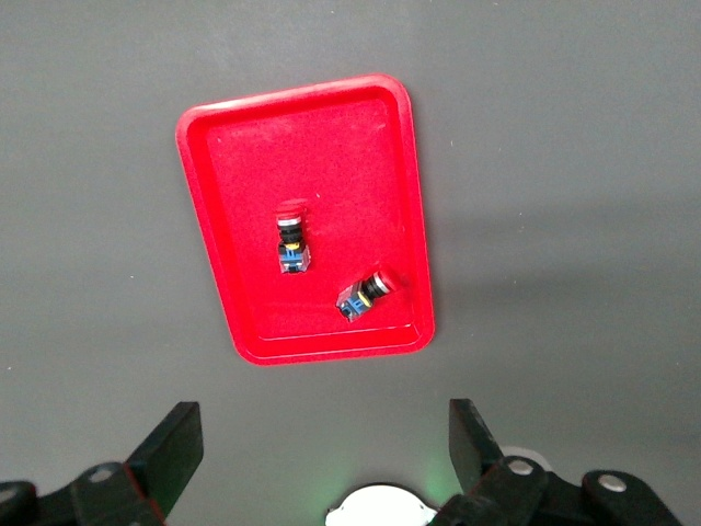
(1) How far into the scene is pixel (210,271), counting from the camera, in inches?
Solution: 22.1 in
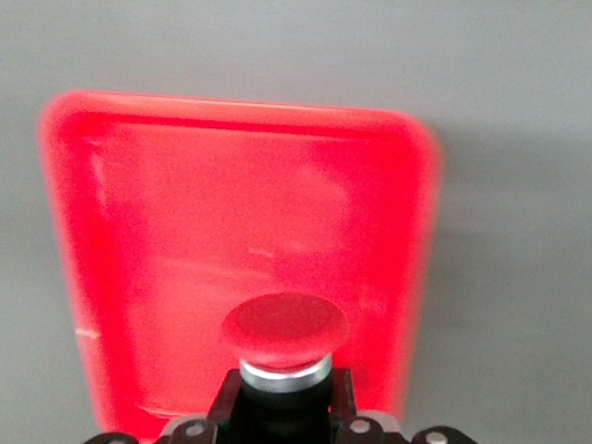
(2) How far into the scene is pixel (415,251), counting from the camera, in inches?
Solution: 13.5 in
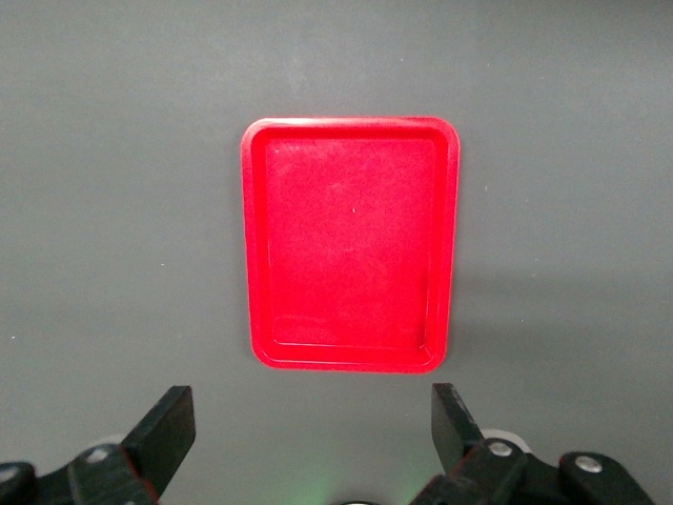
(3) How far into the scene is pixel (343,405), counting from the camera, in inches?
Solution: 23.9 in
